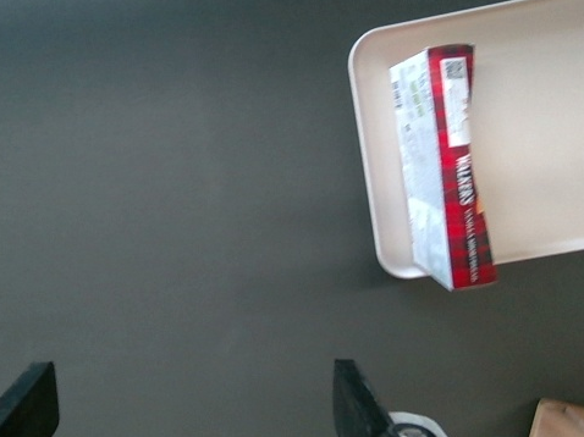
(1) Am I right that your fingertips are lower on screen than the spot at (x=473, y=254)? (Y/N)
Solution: Y.
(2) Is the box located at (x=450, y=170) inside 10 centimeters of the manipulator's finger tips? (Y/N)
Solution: N.
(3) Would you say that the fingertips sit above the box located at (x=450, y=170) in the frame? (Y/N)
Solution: N.
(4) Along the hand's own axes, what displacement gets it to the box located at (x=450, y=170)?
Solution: Right: 20.3 centimeters, up: 4.7 centimeters and forward: 24.6 centimeters.
